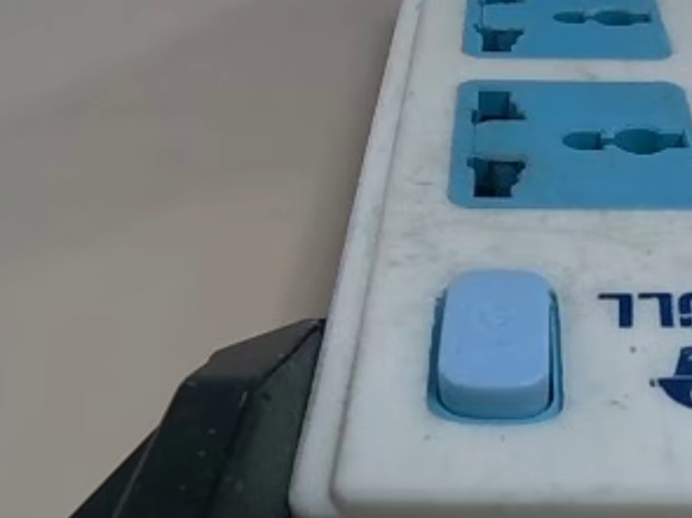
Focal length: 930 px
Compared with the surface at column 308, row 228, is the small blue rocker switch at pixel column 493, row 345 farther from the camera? No
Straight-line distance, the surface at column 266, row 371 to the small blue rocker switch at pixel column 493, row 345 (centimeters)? About 2.1 cm, straight-line.
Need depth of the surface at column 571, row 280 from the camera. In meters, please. The depth is 0.098 m.
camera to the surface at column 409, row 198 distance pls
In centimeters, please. Roughly 11.5 cm from the viewpoint.
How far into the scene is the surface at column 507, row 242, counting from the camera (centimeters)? It's 10.5 cm away.
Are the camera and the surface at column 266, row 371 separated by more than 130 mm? No
